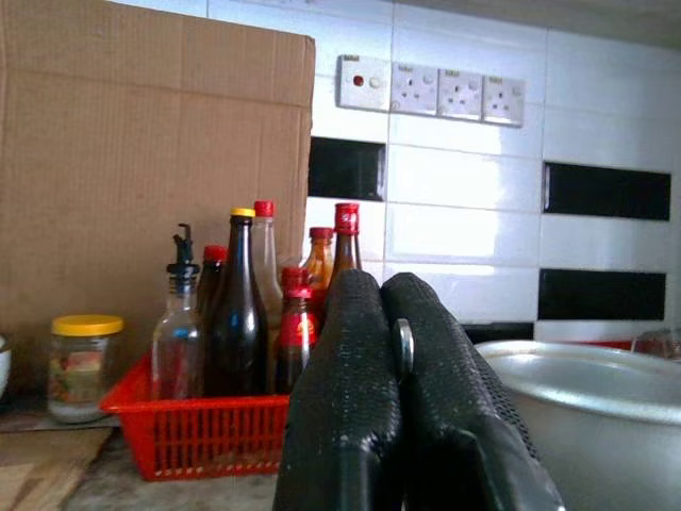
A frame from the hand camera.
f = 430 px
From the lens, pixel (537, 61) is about 76.5 cm away.
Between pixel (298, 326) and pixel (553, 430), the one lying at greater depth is pixel (298, 326).
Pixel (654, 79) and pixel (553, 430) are 79.6 cm apart.
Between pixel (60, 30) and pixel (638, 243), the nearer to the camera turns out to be pixel (60, 30).
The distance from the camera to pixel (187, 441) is 40.6 cm.
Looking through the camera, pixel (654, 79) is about 82.7 cm away.
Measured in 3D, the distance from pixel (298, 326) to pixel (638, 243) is 70.6 cm.
